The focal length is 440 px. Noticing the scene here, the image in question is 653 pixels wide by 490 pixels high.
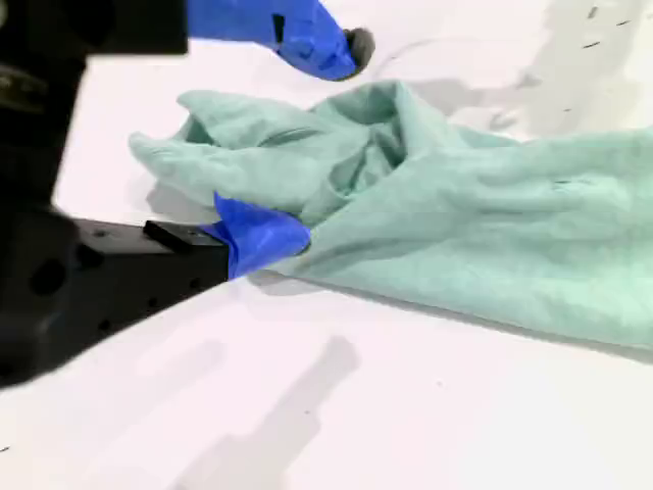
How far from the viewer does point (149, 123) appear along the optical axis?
37.7cm

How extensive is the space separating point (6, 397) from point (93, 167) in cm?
19.5

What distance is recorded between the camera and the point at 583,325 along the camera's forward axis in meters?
0.177

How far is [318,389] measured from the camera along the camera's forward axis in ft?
0.630

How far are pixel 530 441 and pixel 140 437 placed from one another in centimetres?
15.9

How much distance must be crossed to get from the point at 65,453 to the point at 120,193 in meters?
0.187

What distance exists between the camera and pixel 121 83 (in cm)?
44.0

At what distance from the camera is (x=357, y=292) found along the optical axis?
8.74 inches

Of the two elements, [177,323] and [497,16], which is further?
[497,16]

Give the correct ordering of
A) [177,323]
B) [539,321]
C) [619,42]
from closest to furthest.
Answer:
[539,321]
[177,323]
[619,42]

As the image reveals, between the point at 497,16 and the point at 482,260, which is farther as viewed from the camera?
the point at 497,16

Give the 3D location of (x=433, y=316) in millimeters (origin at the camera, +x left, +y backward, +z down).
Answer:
(-39, -202, 41)

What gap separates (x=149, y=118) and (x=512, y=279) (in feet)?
1.098

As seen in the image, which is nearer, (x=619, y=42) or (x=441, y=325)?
(x=441, y=325)

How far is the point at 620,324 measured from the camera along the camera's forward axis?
6.81 inches

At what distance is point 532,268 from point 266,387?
0.131 m

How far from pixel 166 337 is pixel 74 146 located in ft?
0.798

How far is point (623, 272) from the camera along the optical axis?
0.186 m

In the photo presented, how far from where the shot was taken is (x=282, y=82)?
1.255ft

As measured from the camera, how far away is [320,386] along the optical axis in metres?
0.193

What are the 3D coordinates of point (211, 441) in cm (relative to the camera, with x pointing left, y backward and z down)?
(5.7, -18.6, 9.4)

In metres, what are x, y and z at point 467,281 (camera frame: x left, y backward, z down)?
(-0.053, -0.196, 0.022)

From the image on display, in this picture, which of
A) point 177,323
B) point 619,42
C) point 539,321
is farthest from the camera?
point 619,42
